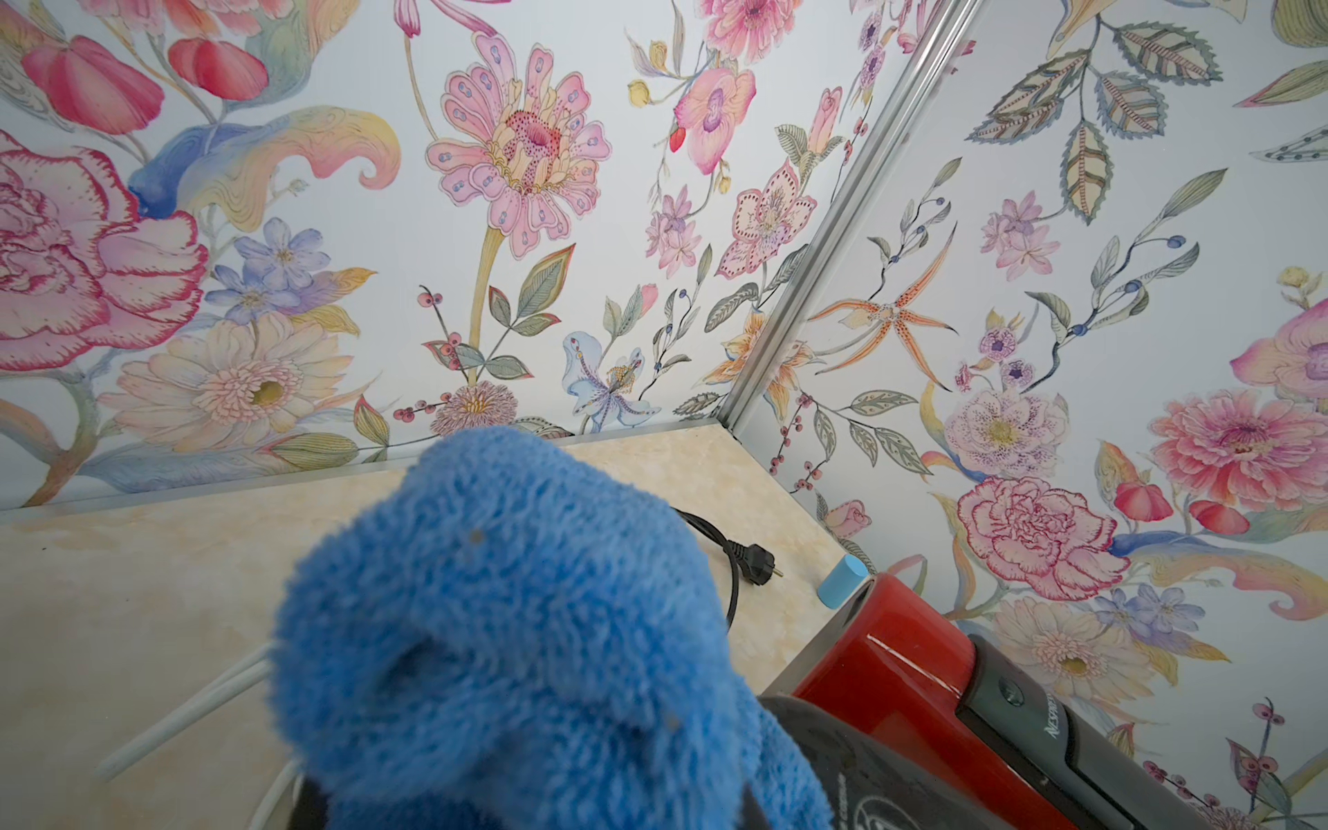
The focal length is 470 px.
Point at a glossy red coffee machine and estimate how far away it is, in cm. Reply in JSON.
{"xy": [892, 669], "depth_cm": 23.9}
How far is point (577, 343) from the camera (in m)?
0.531
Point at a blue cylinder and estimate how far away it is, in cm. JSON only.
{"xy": [832, 589], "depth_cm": 53.2}
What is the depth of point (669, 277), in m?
0.564
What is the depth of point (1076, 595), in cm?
53.7
